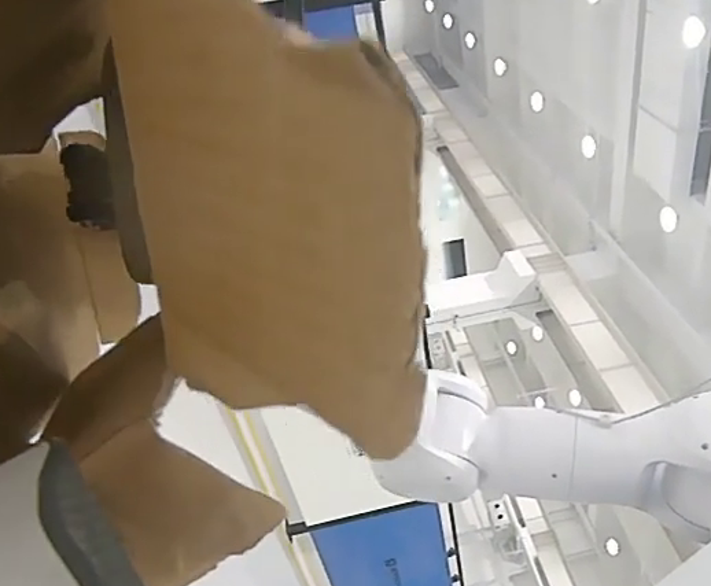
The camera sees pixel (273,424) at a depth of 429cm.
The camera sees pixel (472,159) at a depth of 771cm.
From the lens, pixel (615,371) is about 591cm away.
